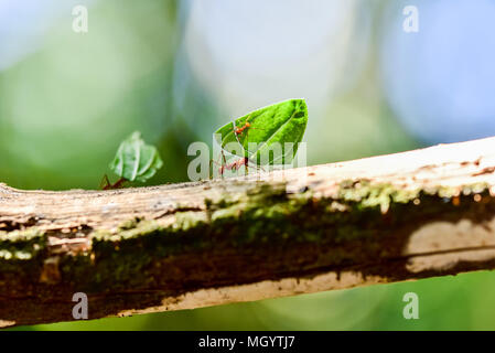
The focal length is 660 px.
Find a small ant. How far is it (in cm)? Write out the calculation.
Pixel: (233, 164)
Edges: (210, 164), (260, 167)
Apparent span = sqrt((260 - 210)^2 + (167 - 164)^2) = 50 px
Actual span ≈ 1.1 cm
Distance = focal length * actual span / apparent span = 660 * 1.1 / 50 = 14.5 cm
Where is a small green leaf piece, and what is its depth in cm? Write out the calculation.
Pixel: (266, 132)
Edges: (221, 146), (307, 119)
Apparent span = sqrt((307 - 221)^2 + (146 - 119)^2) = 90 px
Actual span ≈ 1.7 cm
Distance = focal length * actual span / apparent span = 660 * 1.7 / 90 = 12.5 cm
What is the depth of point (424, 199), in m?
0.10
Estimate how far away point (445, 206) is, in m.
0.10
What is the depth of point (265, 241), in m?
0.10
